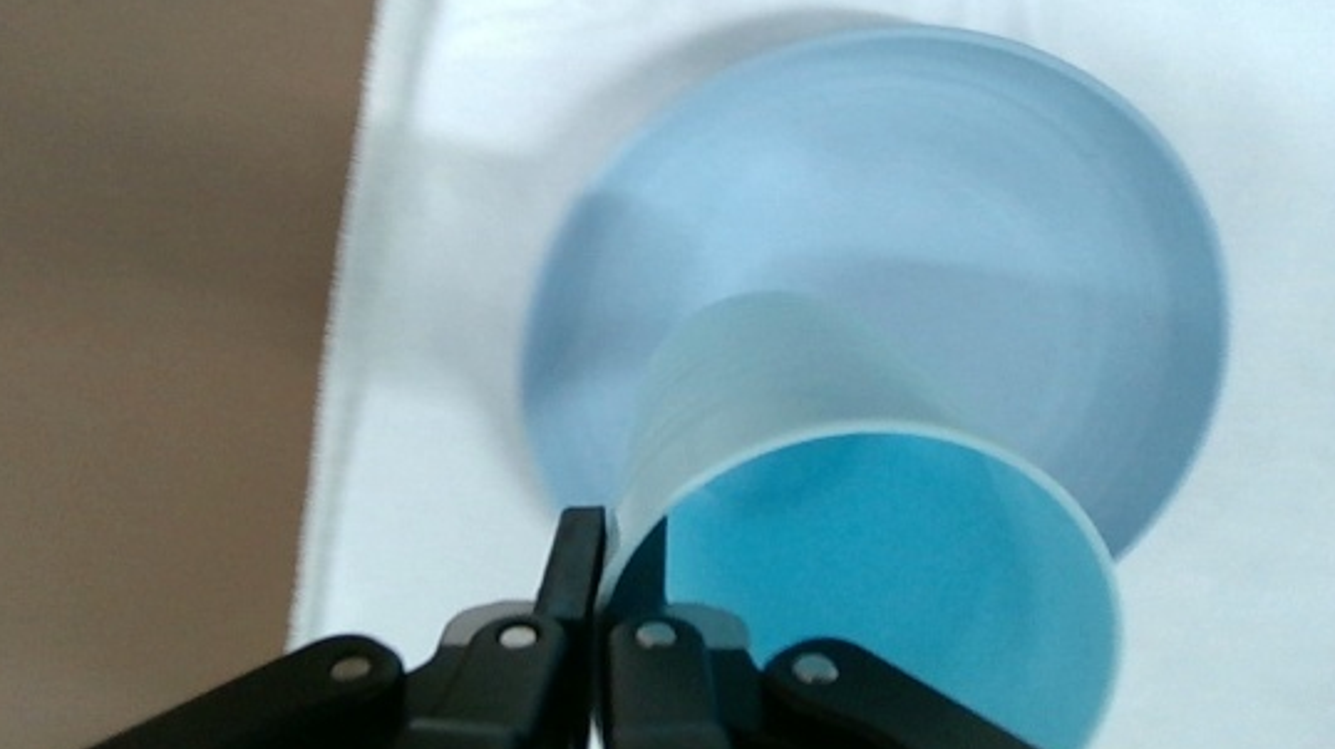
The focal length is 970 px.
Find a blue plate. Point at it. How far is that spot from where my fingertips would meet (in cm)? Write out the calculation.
Where the fingertips would meet: at (609, 602), depth: about 16.4 cm
Blue plate: at (946, 184), depth: about 26.9 cm
Ahead = object depth - fingertip depth = 26.9 - 16.4 = 10.5 cm
Right of the fingertips: about 8.8 cm
Down from the fingertips: about -7.7 cm
Straight-line distance = sqrt(ahead^2 + right^2 + down^2) = sqrt(10.5^2 + 8.8^2 + (-7.7)^2) = 15.7 cm
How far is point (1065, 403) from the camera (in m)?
0.291
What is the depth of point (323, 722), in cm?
10.2
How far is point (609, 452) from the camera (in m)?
0.287
